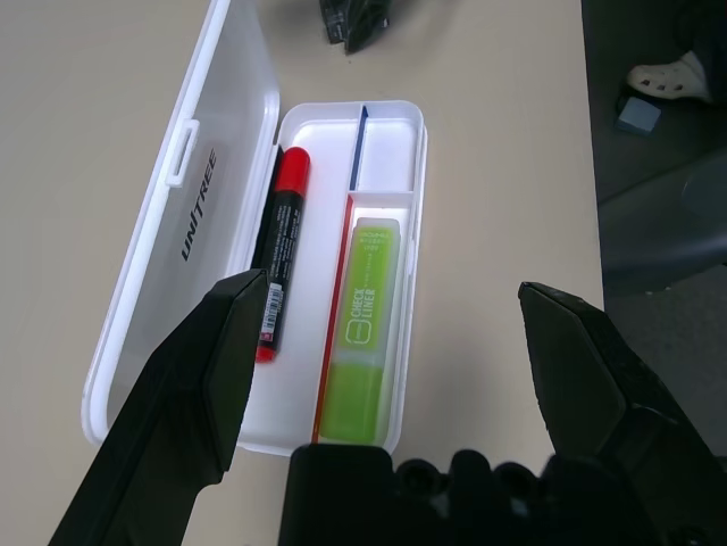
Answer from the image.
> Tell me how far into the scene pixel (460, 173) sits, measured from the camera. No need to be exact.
about 250 millimeters
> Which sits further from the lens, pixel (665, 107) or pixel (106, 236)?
pixel (665, 107)
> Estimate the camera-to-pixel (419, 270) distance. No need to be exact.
about 233 millimeters
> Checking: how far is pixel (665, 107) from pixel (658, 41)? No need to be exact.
about 207 millimeters
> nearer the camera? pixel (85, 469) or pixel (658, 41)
pixel (85, 469)
